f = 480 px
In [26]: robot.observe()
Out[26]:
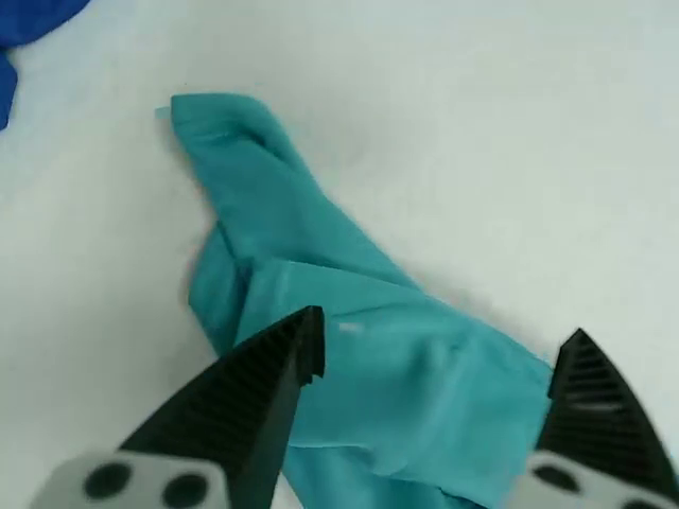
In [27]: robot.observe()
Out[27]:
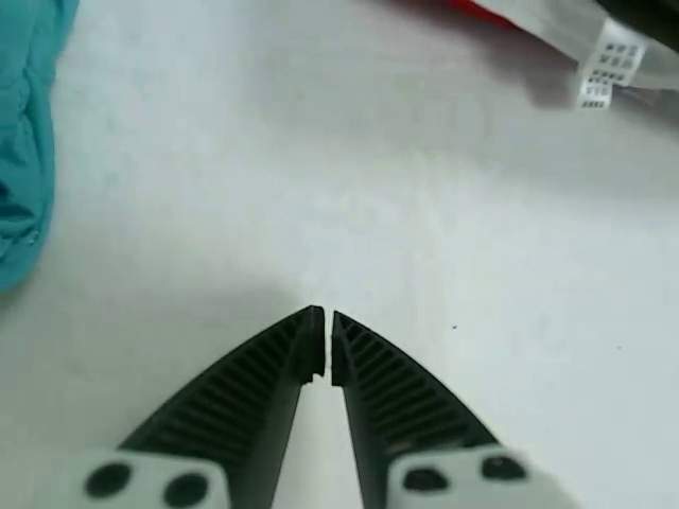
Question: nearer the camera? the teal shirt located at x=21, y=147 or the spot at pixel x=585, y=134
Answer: The teal shirt located at x=21, y=147

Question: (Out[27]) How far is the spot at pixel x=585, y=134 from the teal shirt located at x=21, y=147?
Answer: 6.6 in

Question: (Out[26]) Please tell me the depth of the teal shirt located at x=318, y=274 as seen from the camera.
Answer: 8.3 in

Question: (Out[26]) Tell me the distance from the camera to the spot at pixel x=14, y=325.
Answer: 9.0 in

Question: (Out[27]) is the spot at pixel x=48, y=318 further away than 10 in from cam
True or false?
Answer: False

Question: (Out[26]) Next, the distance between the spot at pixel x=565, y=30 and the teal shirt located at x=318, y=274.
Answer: 7.1 in

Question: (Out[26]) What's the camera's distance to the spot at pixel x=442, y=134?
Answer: 9.5 in

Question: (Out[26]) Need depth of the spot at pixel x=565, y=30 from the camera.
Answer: 9.7 in

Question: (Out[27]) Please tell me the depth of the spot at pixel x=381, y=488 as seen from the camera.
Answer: 3.1 in

